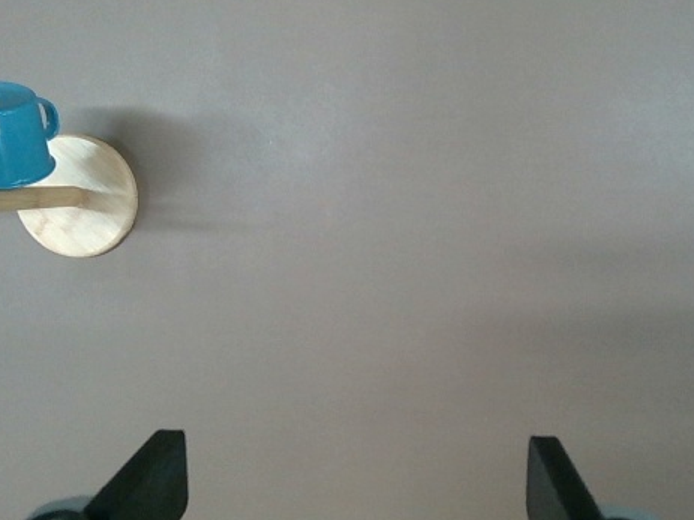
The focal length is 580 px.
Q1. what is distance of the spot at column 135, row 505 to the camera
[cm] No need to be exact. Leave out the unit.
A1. 13

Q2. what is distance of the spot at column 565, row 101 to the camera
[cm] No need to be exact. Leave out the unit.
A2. 58

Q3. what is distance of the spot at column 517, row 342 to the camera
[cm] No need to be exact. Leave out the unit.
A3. 62

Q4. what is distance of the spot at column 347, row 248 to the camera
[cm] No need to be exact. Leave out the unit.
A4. 63

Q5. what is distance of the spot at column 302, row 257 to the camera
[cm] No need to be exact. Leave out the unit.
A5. 63

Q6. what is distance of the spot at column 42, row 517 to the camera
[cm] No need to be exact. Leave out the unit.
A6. 12

